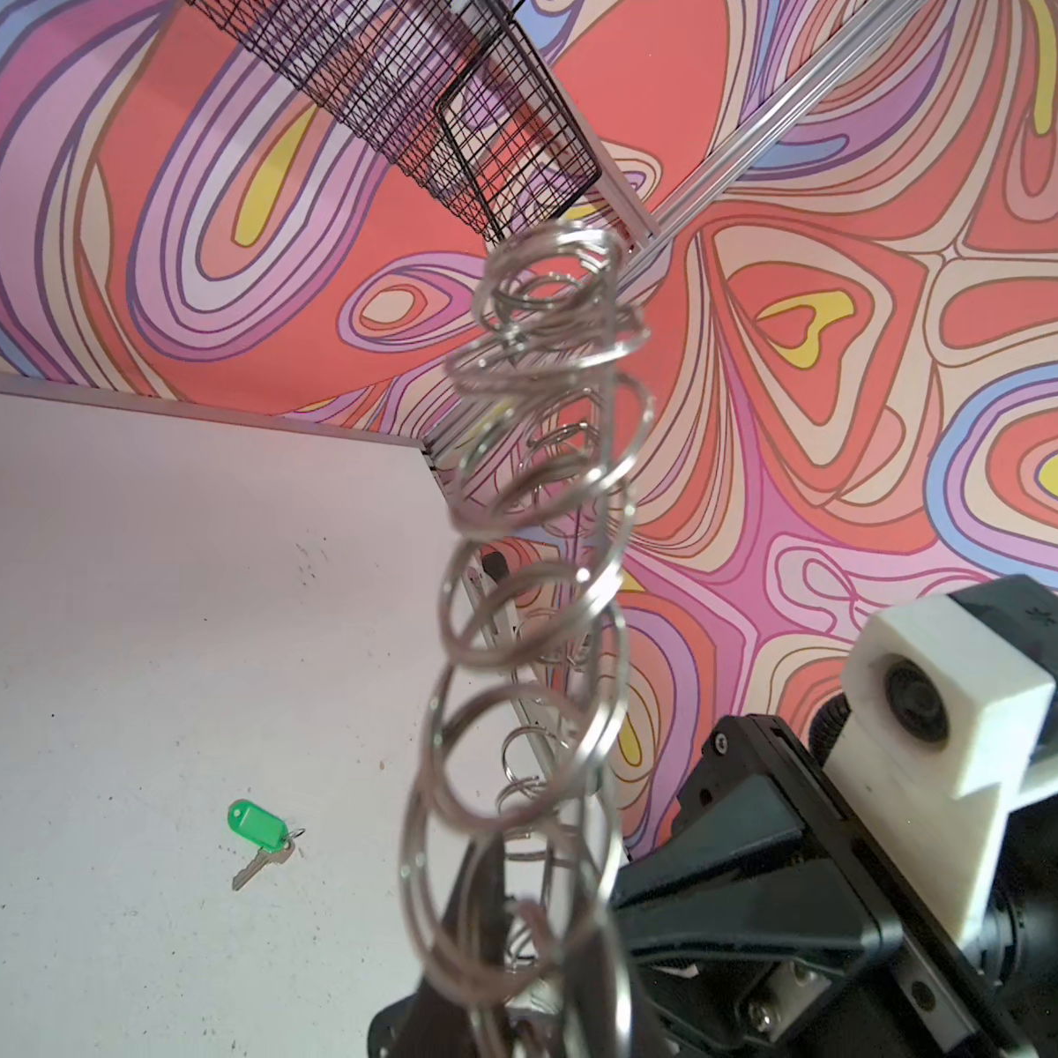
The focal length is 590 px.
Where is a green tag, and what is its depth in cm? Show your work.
Location: (256, 824)
Edge pixels: (229, 808), (286, 843)
Apparent span = √((286 − 229)² + (843 − 808)²) = 67 px
Physical span ≈ 5.0 cm
Distance = focal length × physical span ÷ apparent span = 590 × 5.0 ÷ 67 = 44.0 cm
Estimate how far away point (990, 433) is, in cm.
63.9
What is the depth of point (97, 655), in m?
0.434
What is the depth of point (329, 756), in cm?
53.0
